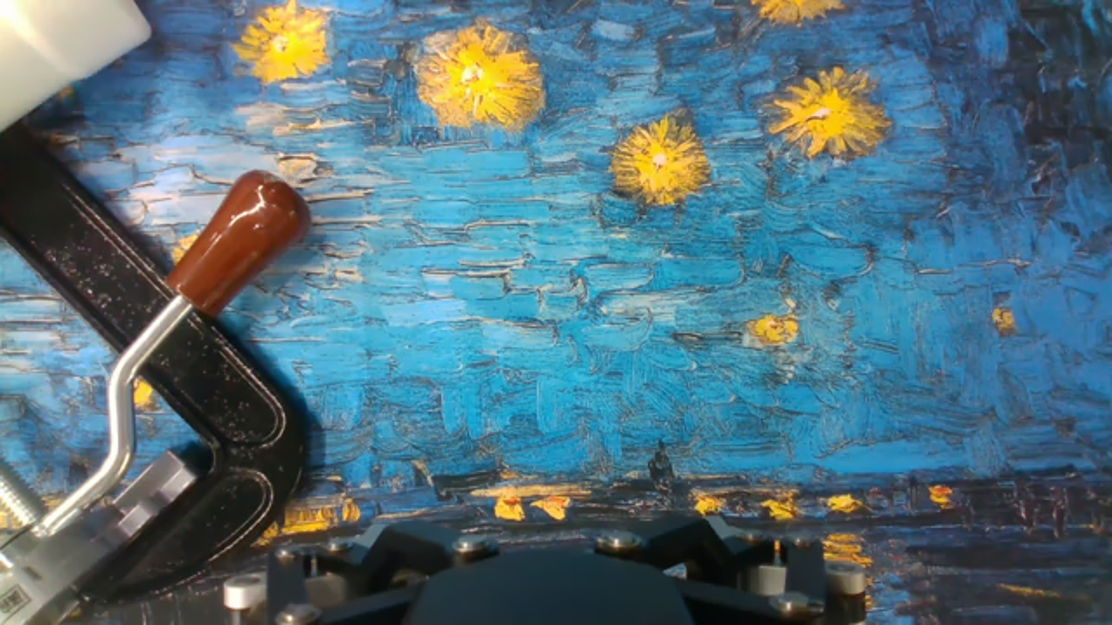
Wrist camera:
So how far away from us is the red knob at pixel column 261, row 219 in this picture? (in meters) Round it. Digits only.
0.38

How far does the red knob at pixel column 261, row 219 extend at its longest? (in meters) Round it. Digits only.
0.07

